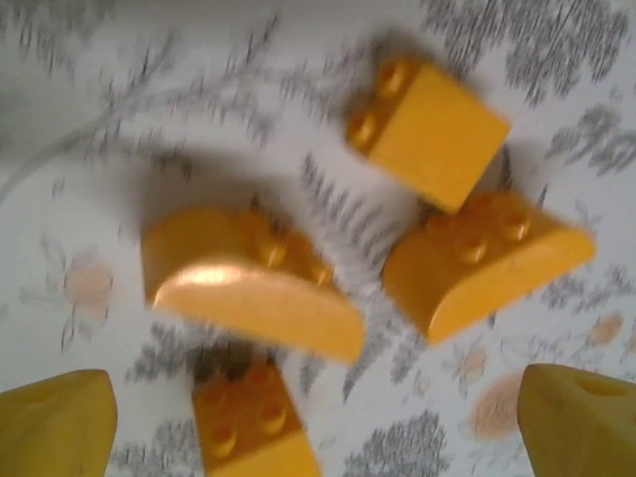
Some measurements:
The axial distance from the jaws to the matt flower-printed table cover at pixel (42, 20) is 2 inches.
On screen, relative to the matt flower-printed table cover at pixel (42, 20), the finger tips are lower.
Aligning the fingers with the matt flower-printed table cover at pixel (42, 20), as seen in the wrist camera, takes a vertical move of 2 inches up.
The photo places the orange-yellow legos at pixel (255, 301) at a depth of 5 inches.
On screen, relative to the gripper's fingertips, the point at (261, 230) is higher.
